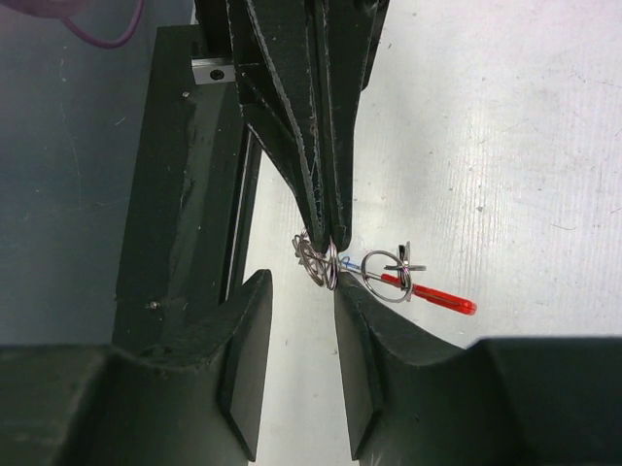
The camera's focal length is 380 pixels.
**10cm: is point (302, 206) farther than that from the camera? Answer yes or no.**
Yes.

